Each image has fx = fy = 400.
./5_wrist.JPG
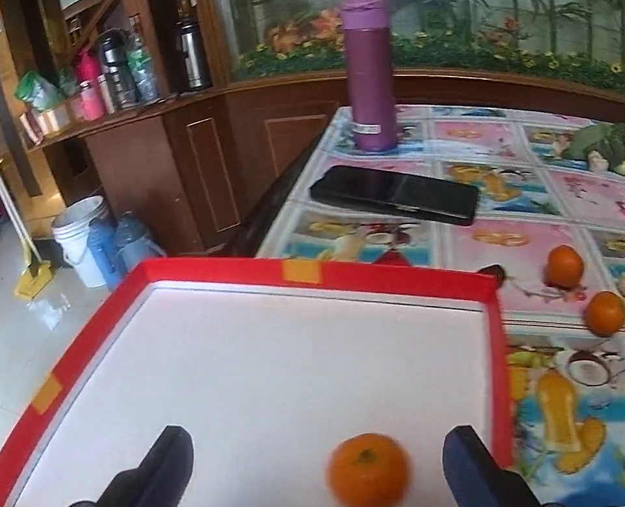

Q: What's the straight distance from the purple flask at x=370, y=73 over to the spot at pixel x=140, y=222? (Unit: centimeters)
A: approx. 127.8 centimetres
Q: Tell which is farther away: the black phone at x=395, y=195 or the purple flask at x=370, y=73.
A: the purple flask
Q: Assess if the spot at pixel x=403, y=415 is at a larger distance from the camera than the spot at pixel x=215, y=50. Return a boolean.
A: false
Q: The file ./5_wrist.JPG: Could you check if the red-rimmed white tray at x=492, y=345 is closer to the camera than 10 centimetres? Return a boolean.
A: false
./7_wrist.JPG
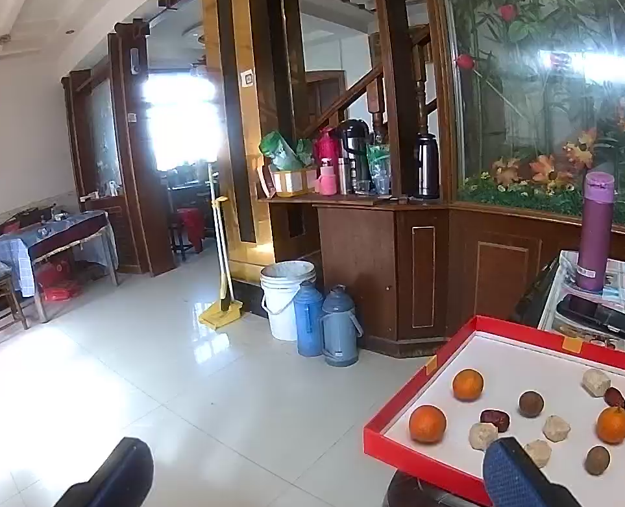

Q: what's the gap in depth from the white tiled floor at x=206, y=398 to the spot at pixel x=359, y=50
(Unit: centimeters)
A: approx. 370.7 centimetres
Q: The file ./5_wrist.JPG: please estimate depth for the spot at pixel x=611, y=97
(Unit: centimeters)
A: approx. 103.7 centimetres
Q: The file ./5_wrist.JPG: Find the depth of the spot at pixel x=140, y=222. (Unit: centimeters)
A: approx. 150.7 centimetres
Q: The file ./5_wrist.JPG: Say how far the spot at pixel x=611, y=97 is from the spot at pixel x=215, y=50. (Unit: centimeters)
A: approx. 142.1 centimetres
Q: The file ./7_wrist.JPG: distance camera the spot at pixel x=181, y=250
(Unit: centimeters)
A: approx. 404.3 centimetres
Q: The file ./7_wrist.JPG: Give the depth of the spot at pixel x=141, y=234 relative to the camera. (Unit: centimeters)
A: approx. 356.9 centimetres
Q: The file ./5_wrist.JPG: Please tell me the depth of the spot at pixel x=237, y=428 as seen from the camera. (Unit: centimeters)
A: approx. 19.1 centimetres
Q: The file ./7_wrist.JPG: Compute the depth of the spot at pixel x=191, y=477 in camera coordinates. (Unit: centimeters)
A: approx. 119.7 centimetres
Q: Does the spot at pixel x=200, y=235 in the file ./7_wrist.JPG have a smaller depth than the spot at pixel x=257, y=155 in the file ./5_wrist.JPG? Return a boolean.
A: false
